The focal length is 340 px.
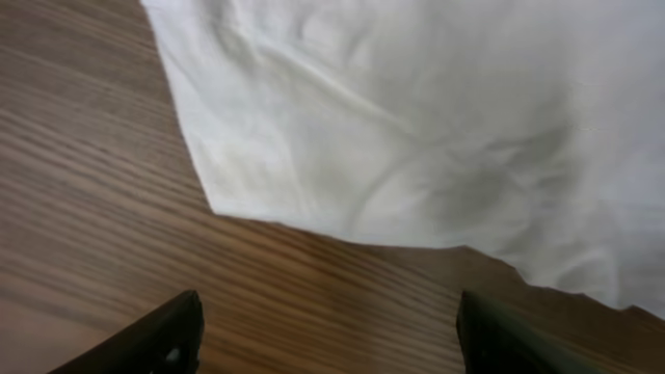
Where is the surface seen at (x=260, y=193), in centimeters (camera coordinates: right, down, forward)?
(-3.5, 0.3, 16.1)

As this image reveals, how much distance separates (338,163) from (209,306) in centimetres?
11.9

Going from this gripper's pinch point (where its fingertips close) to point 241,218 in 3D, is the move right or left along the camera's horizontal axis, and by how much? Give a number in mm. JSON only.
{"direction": "left", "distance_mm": 45}

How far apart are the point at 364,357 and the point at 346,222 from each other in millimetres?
108

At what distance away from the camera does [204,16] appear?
12.5 cm

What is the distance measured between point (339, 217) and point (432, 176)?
0.05m

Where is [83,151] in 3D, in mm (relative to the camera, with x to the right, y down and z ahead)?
(-113, -17, 151)

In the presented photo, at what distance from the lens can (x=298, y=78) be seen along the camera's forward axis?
0.14 meters

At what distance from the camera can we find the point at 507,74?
0.14 meters

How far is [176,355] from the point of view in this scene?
0.08 meters

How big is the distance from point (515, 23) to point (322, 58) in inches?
2.94

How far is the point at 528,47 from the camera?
131mm

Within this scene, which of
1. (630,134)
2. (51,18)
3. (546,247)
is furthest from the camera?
(546,247)

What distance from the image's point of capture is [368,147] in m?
0.15

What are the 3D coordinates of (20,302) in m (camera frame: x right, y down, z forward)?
(-0.183, 0.067, 0.195)

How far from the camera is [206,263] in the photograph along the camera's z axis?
0.18 metres

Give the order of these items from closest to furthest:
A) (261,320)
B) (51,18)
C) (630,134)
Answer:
(51,18) < (630,134) < (261,320)

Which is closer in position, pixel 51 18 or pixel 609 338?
pixel 51 18

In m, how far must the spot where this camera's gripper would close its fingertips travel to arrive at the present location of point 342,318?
0.12

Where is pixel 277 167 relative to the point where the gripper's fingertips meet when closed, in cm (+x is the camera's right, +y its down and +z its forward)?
(-2.4, -4.3, 6.0)

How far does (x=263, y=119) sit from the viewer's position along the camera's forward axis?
0.473 ft

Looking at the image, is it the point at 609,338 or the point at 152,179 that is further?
the point at 609,338

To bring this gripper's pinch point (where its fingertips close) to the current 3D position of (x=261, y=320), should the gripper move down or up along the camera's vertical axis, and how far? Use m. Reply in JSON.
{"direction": "down", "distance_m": 0.046}

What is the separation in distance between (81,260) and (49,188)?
0.145 ft

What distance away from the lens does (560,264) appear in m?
0.18

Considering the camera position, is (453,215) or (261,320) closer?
(453,215)

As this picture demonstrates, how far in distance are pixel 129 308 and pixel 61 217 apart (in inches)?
2.57
